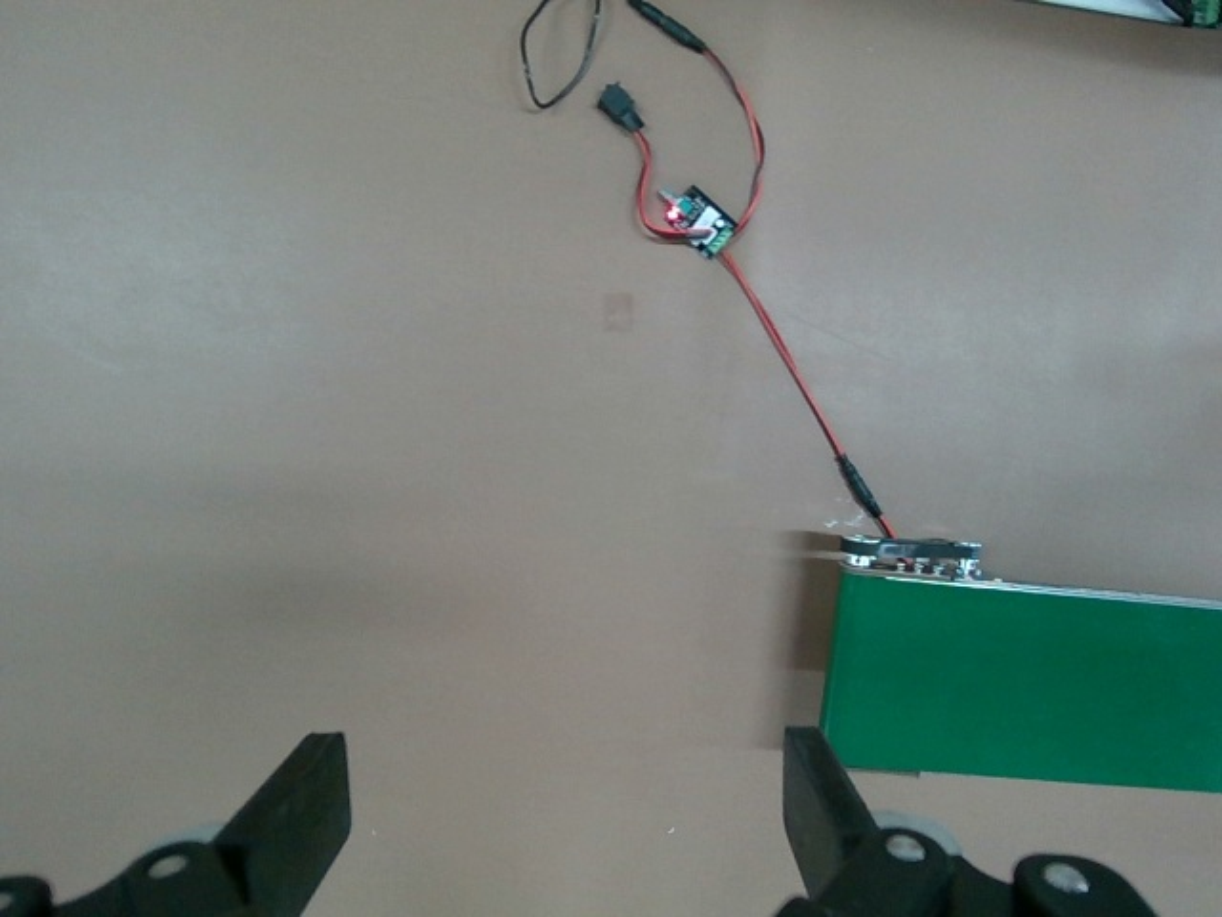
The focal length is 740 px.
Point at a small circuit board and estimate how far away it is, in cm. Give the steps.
Pixel: (690, 211)
Opposite edges: (664, 191), (726, 244)
Size in the image = √((726 - 664)² + (244 - 191)²) = 82 px
Physical size ≈ 6.5 cm
Distance from the camera = focal length × physical size / size in the image = 740 × 6.5 / 82 = 58.7 cm
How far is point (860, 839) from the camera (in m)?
0.112
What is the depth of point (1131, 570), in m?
0.634
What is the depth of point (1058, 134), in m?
0.594
